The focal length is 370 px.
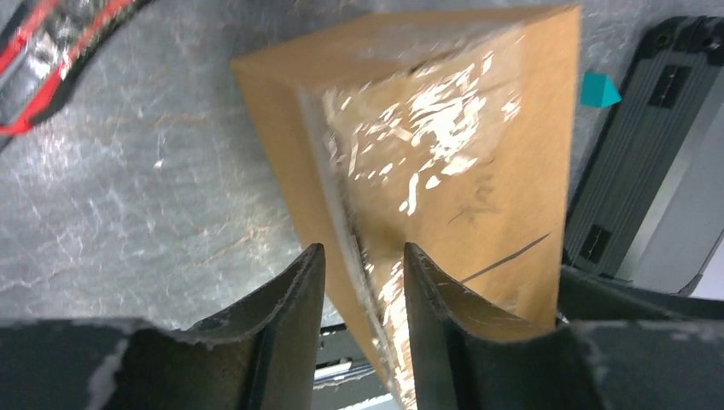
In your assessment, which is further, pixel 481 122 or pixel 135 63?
pixel 135 63

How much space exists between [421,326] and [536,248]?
0.391ft

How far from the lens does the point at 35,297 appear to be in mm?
233

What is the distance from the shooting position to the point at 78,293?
244 mm

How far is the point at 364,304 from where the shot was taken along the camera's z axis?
0.16m

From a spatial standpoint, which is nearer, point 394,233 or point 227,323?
point 227,323

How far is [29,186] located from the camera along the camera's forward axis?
20.9cm

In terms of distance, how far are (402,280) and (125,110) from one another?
0.19 meters

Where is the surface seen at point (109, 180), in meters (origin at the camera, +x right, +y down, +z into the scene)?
(-0.160, -0.016, 0.227)

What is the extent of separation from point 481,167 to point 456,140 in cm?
1.9

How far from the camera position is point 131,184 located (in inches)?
9.19

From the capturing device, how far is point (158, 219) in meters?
0.25

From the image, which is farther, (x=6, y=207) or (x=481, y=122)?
(x=6, y=207)

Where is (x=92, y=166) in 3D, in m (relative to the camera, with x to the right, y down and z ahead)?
(-0.166, -0.024, 0.220)

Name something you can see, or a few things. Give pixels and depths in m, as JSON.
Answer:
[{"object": "box", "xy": [444, 128], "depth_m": 0.135}]

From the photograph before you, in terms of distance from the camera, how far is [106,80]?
0.21 metres

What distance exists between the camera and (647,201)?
1.320 feet

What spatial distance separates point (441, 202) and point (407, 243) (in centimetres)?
2.2
